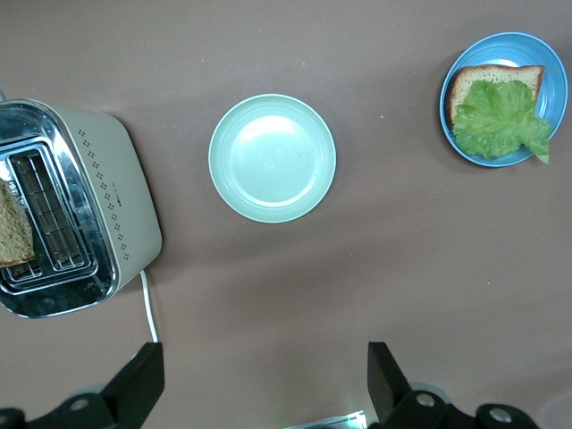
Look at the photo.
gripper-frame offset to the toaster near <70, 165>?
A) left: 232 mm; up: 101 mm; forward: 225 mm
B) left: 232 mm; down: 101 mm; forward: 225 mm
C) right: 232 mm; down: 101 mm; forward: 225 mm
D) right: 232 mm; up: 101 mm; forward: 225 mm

A

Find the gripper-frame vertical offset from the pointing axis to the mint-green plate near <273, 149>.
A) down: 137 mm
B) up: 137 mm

B

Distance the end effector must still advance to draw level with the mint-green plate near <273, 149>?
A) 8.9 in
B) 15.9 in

B

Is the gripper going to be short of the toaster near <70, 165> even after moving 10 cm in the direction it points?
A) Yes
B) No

A

